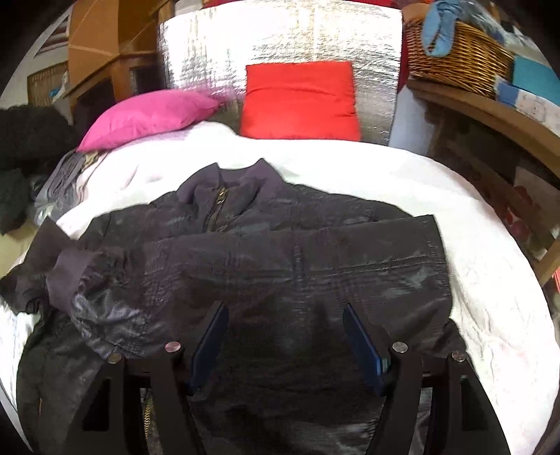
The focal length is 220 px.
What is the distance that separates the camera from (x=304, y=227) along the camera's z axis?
9.06 inches

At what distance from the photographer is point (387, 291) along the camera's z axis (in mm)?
169

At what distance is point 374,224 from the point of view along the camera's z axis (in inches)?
8.94

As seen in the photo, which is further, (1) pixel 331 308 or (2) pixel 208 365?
(1) pixel 331 308

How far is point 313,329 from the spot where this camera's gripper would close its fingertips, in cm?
4.2

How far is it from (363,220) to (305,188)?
98 millimetres

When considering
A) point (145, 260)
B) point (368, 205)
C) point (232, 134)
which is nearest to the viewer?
point (145, 260)

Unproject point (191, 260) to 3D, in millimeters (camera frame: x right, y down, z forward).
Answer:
(-93, 15, 205)

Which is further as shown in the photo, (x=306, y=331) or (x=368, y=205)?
(x=368, y=205)

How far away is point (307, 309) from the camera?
0.543 feet

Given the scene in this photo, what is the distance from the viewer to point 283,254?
0.206 meters

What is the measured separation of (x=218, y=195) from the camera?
0.917ft

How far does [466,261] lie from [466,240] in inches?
1.95

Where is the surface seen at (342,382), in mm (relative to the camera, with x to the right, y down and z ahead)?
(41, 93, 122)

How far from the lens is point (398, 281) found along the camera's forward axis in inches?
6.80

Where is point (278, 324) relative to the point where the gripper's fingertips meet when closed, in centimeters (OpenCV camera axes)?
(-0.5, 2.4, 2.7)

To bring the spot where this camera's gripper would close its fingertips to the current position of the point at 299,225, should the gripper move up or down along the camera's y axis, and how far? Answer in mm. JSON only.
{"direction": "up", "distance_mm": 59}

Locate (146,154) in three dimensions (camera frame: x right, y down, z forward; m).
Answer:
(-0.328, -0.219, 0.408)

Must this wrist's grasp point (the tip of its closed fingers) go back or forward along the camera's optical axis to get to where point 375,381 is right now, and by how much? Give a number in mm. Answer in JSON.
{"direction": "back", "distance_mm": 68}

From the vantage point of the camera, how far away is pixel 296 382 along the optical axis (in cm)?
12.4

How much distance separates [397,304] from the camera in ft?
0.520

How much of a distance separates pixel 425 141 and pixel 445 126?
134mm

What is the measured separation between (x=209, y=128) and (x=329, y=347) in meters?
0.548

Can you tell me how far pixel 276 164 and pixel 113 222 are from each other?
304mm

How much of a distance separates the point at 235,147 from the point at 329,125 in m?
0.297

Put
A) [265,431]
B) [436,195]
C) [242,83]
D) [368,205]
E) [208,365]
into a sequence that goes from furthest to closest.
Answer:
[242,83], [436,195], [368,205], [265,431], [208,365]
